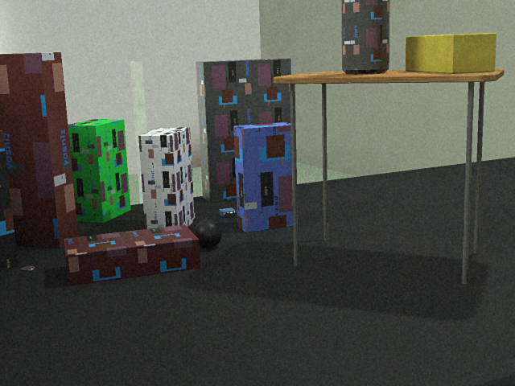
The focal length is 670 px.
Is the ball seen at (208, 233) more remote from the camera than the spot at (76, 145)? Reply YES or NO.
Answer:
NO
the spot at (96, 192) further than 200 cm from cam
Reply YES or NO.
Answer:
NO
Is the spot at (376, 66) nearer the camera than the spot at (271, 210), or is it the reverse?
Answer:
The spot at (376, 66) is closer.
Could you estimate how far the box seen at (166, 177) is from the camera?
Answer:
The box seen at (166, 177) sits about 107.3 cm away.
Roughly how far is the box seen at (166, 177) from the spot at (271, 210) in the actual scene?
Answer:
Estimated: 18.0 cm.
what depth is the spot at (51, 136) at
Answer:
Its depth is about 101.6 cm.
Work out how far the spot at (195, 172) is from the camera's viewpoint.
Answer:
Close to 567.9 cm.
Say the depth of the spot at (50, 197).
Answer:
Roughly 103.0 cm.
